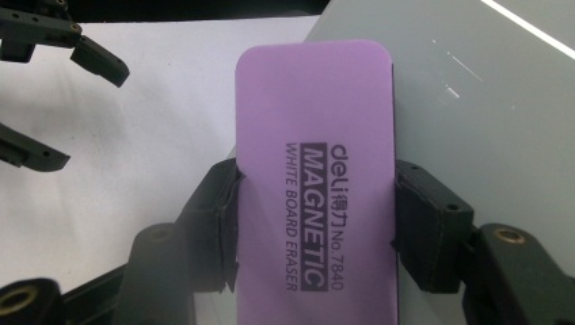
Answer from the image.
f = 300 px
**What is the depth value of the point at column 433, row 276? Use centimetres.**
7.2 centimetres

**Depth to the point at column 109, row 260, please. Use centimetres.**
20.8 centimetres

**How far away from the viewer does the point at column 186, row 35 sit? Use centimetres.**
37.9 centimetres

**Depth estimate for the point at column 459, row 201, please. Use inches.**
2.8 inches

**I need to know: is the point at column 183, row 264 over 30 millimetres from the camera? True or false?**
True

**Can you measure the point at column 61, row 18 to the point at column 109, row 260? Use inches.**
7.4 inches

